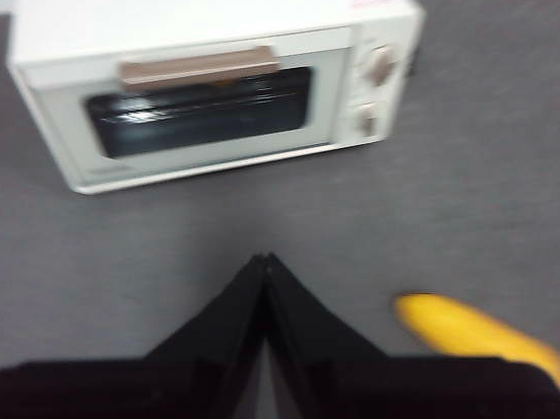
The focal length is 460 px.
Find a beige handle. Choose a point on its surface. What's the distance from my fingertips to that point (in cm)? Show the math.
Where the fingertips would meet: pixel (267, 286), depth ≈ 12.3 cm
Beige handle: pixel (139, 76), depth ≈ 38.0 cm
Ahead = object depth - fingertip depth = 38.0 - 12.3 = 25.7 cm
Right of the fingertips ≈ -10.3 cm
Down from the fingertips ≈ -11.2 cm
Distance = √(ahead² + right² + down²) = √(25.7² + (-10.3)² + (-11.2)²) = 29.9 cm
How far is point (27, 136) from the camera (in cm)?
59.4
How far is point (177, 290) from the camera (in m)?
0.466
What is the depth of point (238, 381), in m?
0.085
